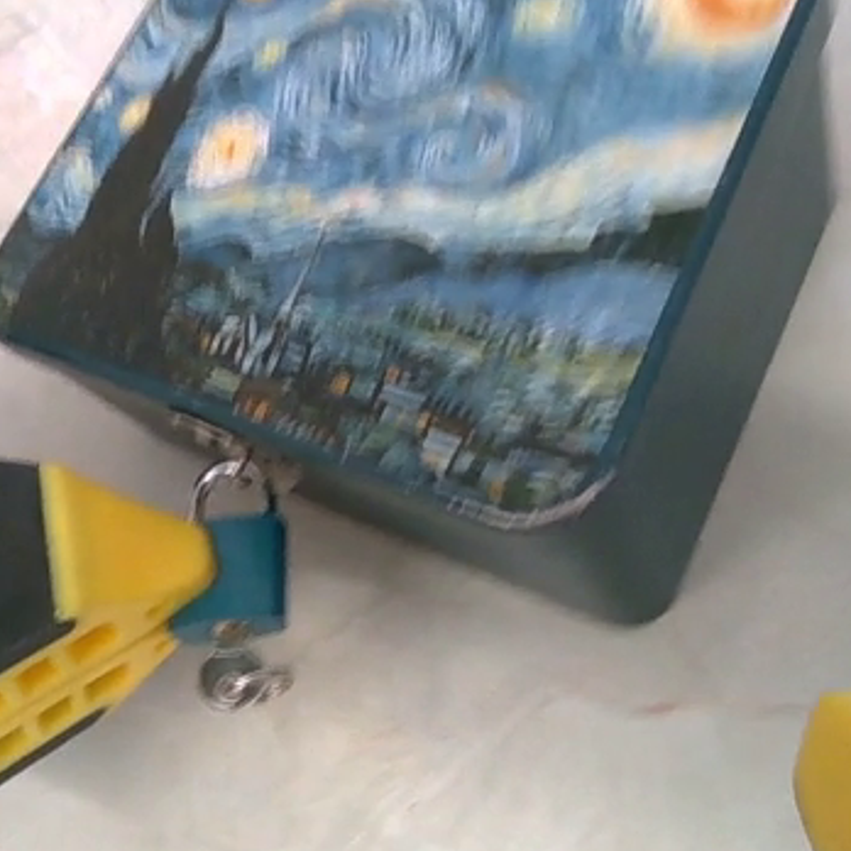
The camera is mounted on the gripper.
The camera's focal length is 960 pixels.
<question>Please indicate whether the tiny teal-blue padlock at (243, 568) is to the left or right of the robot's gripper in the image.
(A) left
(B) right</question>
<answer>A</answer>
<question>Should the gripper move right or left so that it ends up farther from the blue swirl-painted tin box at (434, 213)?
(A) right
(B) left</question>
<answer>B</answer>
<question>In the image, should the blue swirl-painted tin box at (434, 213) move up or down to reach the tiny teal-blue padlock at (243, 568)?
(A) up
(B) down</question>
<answer>B</answer>
<question>Picture the gripper moving 20cm forward the way it points: would its fingertips end up short of the tiny teal-blue padlock at (243, 568)?
(A) No
(B) Yes</question>
<answer>A</answer>
